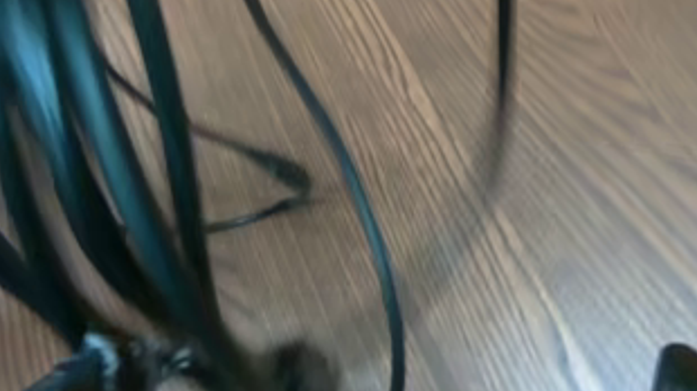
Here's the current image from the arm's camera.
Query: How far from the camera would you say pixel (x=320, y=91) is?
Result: ~0.509 m
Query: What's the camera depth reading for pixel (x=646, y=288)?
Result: ~0.425 m
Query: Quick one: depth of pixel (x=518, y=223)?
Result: ~0.452 m
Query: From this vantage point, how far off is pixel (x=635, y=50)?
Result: ~0.473 m
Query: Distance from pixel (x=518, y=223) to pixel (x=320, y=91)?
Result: ~0.165 m
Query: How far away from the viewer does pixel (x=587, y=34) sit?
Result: ~0.483 m
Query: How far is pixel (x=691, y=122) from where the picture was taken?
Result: ~0.450 m
